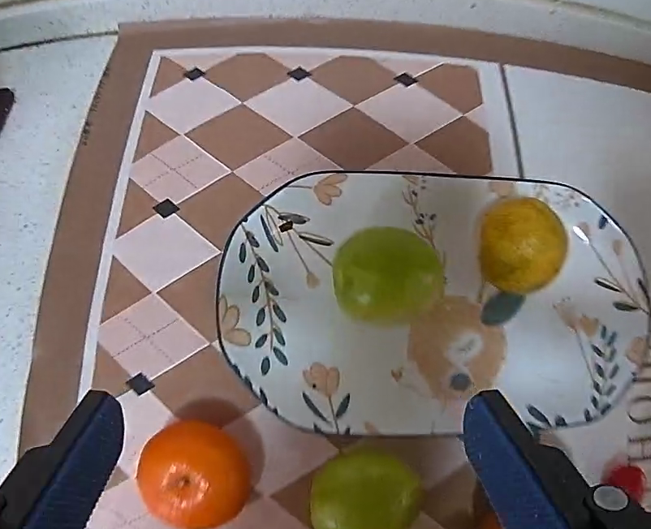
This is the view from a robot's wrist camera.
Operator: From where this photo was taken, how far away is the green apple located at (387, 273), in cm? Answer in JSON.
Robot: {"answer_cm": 25.1}
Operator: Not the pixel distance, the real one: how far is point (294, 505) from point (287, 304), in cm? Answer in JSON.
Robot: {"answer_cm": 12.1}
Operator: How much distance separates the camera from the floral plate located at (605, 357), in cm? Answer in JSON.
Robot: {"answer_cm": 28.2}
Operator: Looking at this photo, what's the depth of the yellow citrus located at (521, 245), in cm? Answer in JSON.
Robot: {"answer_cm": 25.9}
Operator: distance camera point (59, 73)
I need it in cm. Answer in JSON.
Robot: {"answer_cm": 36.8}
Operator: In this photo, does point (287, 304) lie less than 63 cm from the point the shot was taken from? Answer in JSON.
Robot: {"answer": true}
